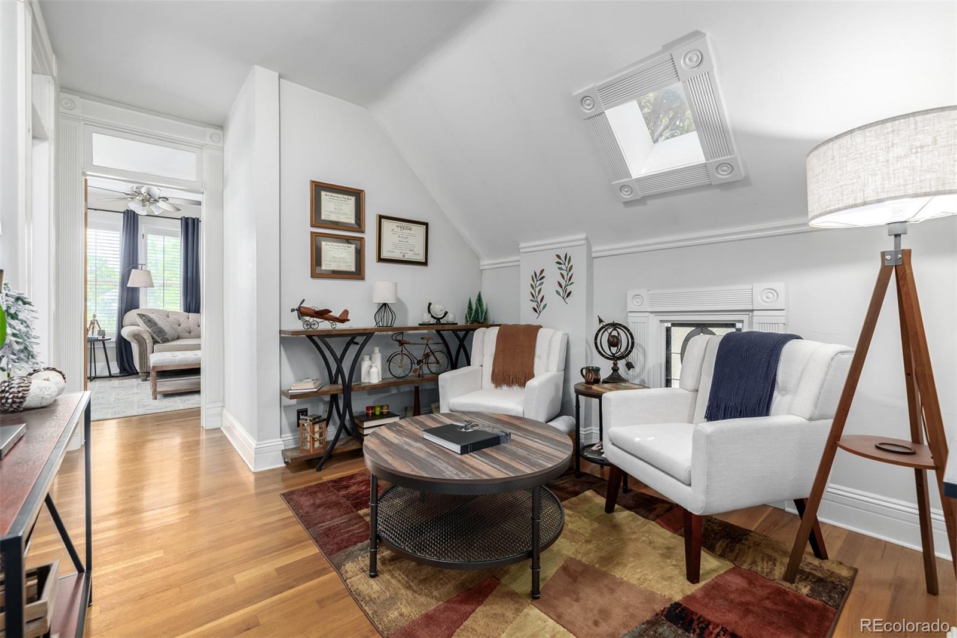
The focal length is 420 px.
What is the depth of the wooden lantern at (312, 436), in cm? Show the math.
Edge pixels: (312, 415), (312, 453)
Real size ≈ 25.0 cm
Size in pixels = 453 − 415 = 38 px
Depth = focal length × real size ÷ size in pixels = 420 × 25.0 ÷ 38 = 276.3 cm
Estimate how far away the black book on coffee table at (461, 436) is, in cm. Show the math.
Edge pixels: (428, 441), (506, 431)
Real size ≈ 34.0 cm
Size in pixels = √((506 − 428)² + (441 − 431)²) = 79 px
Depth = focal length × real size ÷ size in pixels = 420 × 34.0 ÷ 79 = 180.8 cm
